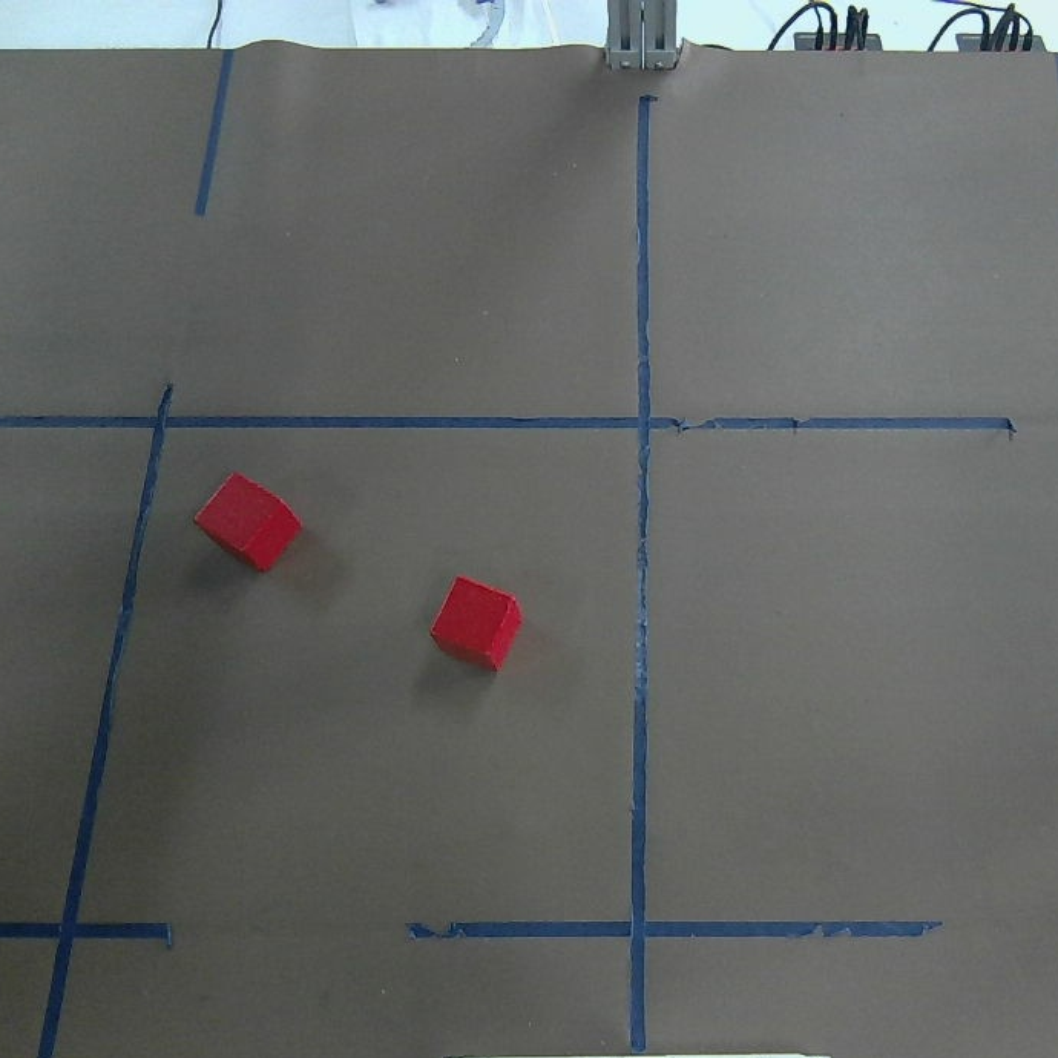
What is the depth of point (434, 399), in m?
0.90
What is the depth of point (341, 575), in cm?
85.2
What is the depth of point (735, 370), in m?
0.92
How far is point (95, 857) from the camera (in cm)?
76.8
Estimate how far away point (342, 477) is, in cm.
88.3
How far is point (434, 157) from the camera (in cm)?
99.1
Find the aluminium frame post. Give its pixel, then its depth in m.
(641, 36), 0.991 m
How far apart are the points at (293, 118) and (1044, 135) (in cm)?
70.6
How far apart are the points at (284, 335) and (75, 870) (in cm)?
45.5
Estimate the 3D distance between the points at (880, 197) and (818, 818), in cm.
56.1
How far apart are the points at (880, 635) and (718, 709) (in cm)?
13.9
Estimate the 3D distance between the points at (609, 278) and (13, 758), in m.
0.60
